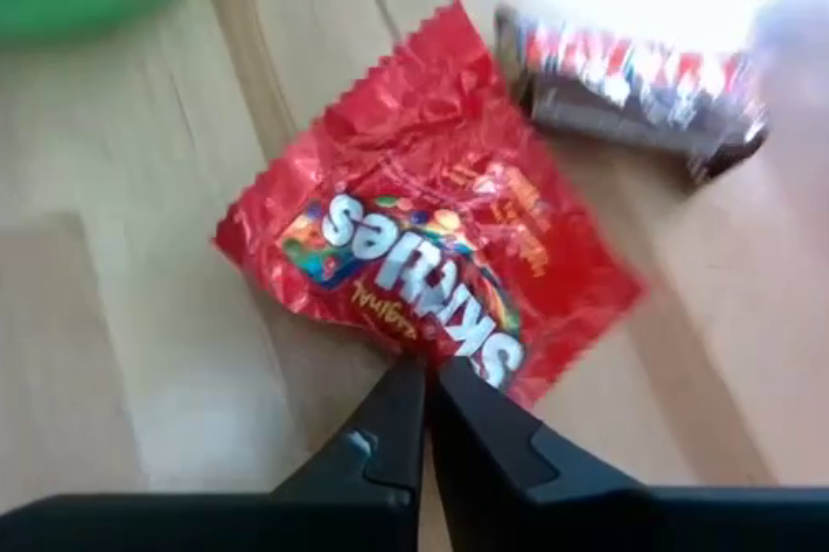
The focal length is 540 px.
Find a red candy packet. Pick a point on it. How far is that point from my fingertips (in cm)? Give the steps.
Where the fingertips would meet: at (438, 385), depth: about 10.9 cm
Red candy packet: at (411, 229), depth: about 11.0 cm
Forward = object depth - fingertip depth = 11.0 - 10.9 = 0.1 cm
Right of the fingertips: about -0.5 cm
Down from the fingertips: about -3.1 cm
Total distance = sqrt(forward^2 + right^2 + down^2) = sqrt(0.1^2 + (-0.5)^2 + (-3.1)^2) = 3.1 cm
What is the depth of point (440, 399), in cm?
9.0
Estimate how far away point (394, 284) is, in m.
0.106
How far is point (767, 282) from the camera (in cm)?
14.1
